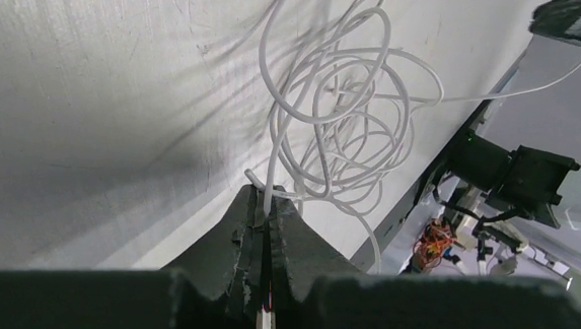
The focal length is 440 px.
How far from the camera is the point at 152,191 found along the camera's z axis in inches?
4.85

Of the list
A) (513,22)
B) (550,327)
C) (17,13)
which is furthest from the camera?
(513,22)

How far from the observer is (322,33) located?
0.153 m

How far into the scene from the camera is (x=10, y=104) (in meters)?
0.076

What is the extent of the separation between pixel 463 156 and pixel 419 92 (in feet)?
1.031

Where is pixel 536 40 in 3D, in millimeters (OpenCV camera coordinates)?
(421, -213, 754)

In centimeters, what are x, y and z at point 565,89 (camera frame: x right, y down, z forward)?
(48.0, -13.1, 77.6)

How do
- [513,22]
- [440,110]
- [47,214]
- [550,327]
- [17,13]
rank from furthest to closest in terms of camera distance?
[513,22] > [440,110] > [47,214] > [17,13] > [550,327]

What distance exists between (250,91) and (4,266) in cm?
8.0

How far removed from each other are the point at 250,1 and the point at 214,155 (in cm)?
5.0

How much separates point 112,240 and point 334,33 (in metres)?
0.102

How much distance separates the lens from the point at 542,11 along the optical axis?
160mm

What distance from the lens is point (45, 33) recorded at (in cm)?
7.4

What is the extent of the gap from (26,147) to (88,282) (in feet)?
0.208

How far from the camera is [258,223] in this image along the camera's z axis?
10.5cm

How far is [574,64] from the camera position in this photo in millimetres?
742

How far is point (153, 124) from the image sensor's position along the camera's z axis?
0.109 metres

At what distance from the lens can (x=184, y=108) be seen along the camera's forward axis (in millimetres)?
115

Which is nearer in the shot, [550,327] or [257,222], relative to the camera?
[550,327]

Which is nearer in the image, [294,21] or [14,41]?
[14,41]

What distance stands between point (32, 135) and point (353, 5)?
4.69 inches

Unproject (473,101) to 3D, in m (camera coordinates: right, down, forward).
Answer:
(0.220, -0.077, 0.537)
